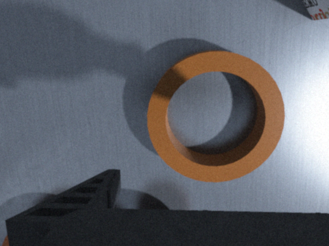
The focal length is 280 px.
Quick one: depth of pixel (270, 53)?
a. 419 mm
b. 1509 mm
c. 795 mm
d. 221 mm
d
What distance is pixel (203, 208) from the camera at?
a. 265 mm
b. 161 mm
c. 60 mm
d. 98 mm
a
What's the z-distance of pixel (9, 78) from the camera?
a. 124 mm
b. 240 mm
b
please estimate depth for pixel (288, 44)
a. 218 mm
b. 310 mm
a
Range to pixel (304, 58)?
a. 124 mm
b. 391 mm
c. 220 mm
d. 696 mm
c
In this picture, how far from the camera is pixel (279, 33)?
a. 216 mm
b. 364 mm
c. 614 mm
a
